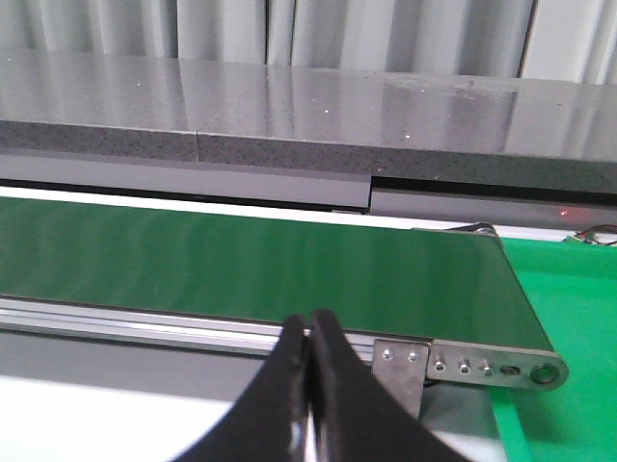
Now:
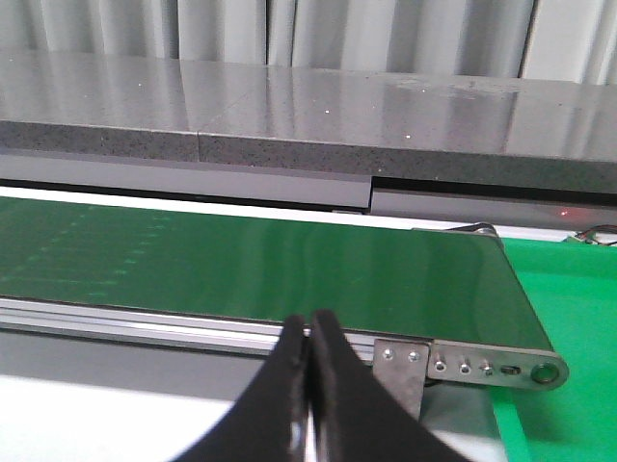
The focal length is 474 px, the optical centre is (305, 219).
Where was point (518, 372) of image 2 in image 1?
[517, 373]
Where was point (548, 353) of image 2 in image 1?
[547, 353]
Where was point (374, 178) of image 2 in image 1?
[374, 178]
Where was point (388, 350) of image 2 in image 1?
[387, 351]
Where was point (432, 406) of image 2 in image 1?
[431, 407]
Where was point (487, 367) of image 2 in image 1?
[486, 367]
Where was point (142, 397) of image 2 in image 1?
[140, 398]
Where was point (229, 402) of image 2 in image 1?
[229, 403]
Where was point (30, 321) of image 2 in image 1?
[28, 322]
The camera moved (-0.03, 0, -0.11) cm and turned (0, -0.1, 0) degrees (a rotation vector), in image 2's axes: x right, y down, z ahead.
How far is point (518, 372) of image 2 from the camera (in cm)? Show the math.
Same point in image 1: (517, 373)
Lens distortion: small
Corrected for the turn = (517, 373) rotated by (0, 0.1, 0) degrees = (518, 373)
Parallax in y = 373 - 372 = 1 px, too small to triangulate
Depth by eye: about 29.0 cm
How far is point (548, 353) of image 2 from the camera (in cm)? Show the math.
Same point in image 1: (547, 353)
Lens distortion: small
Corrected for the turn = (547, 353) rotated by (0, 0.1, 0) degrees = (548, 353)
Parallax in x = 548 - 548 = 0 px, too small to triangulate
Depth by eye: about 28.5 cm
